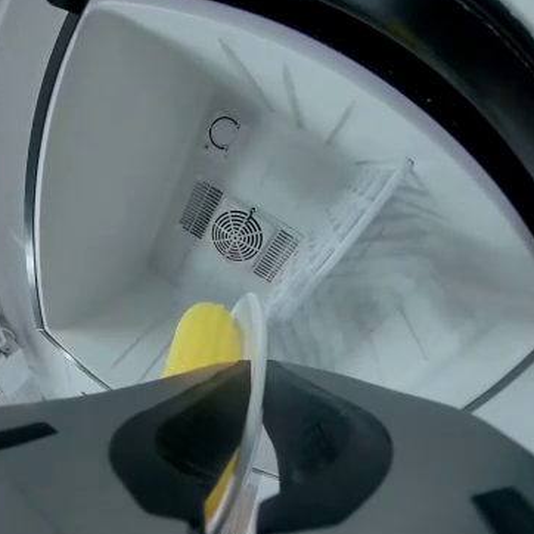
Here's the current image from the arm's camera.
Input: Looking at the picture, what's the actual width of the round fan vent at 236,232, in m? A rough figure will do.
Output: 0.08
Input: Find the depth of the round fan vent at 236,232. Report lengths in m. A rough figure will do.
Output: 0.34
